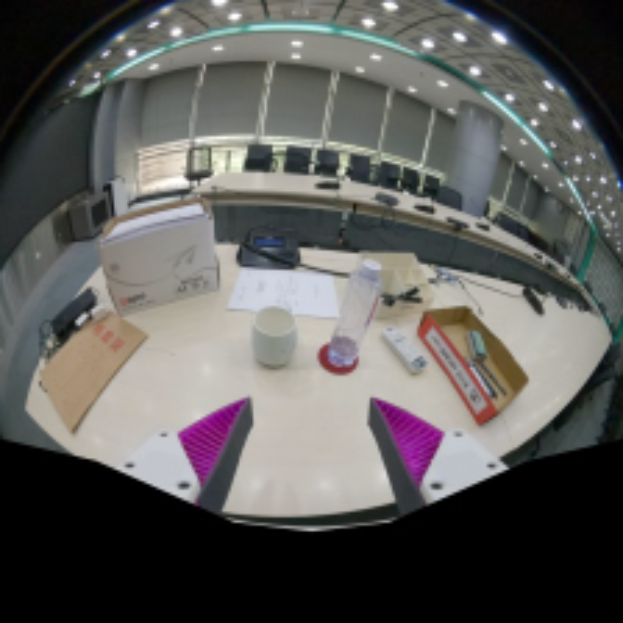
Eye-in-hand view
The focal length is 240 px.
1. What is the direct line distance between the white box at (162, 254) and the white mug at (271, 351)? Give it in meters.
0.354
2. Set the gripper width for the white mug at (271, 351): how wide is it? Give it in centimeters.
7.7
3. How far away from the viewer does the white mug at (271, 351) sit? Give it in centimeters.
44.7
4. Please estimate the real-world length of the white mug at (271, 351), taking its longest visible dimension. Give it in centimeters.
11.7
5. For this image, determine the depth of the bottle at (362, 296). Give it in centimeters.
40.2
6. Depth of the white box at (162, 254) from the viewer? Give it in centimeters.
49.0
